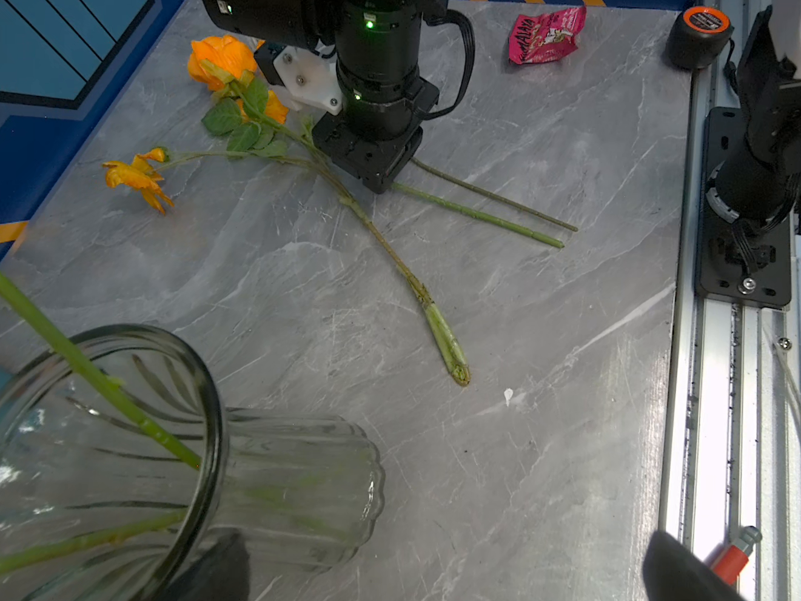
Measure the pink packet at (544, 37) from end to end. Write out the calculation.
Real size ≈ 7.9 cm
Opposite edges: (508, 43), (580, 32)
Size in the image = √((580 - 508)² + (43 - 32)²) = 73 px
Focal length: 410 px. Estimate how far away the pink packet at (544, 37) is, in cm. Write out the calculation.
Depth = focal length × real size / size in the image = 410 × 7.9 / 73 = 44.4 cm
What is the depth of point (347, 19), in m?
0.248
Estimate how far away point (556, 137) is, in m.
0.433
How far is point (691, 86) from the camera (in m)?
0.441
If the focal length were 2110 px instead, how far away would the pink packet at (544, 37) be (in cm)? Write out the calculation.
Depth = focal length × real size / size in the image = 2110 × 7.9 / 73 = 228.3 cm
